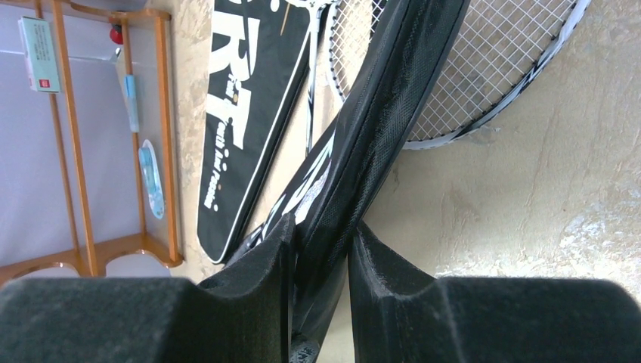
Q: Is the surface at (x=161, y=147) less than 200 centimeters from the camera? Return a boolean.
A: True
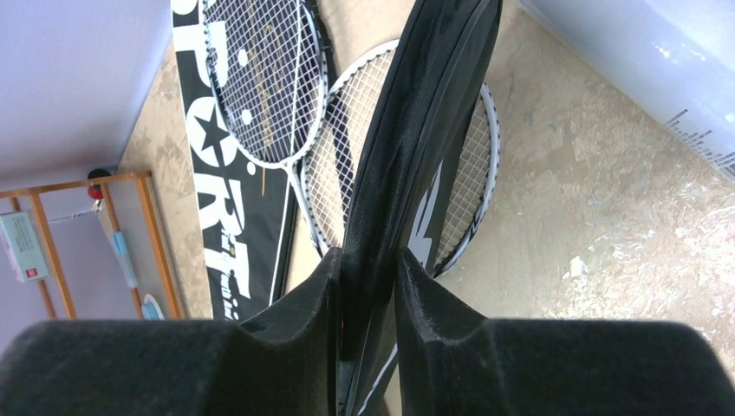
Q: Is the surface at (x=513, y=162) less than 40 centimeters from the camera? Return a boolean.
A: True
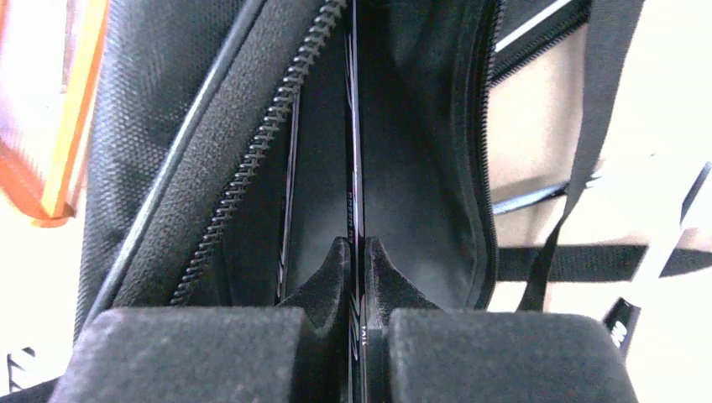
Q: Is the surface at (x=594, y=282) less than 34 centimeters from the camera? Return a boolean.
A: True
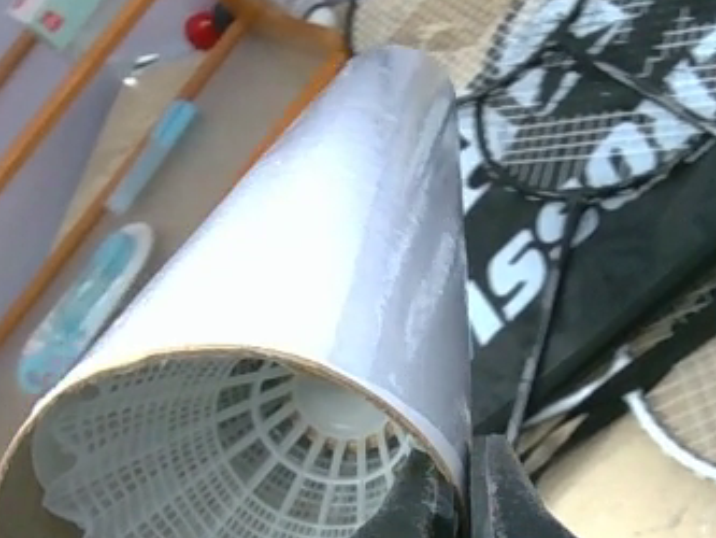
Q: Is the surface at (x=575, y=446) less than 60 centimeters from the camera? Return a boolean.
A: True
